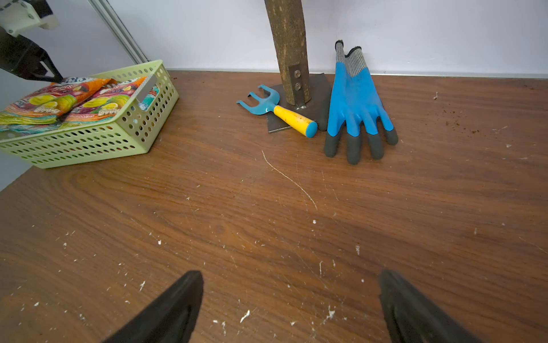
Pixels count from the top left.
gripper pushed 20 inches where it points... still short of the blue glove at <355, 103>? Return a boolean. False
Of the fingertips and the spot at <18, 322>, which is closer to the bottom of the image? The spot at <18, 322>
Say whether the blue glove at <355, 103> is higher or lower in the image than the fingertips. Higher
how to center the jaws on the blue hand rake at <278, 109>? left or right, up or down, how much 0 inches to the left / 1 inch up
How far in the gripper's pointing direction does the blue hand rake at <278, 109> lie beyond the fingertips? 12 inches
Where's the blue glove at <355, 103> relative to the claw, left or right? Right
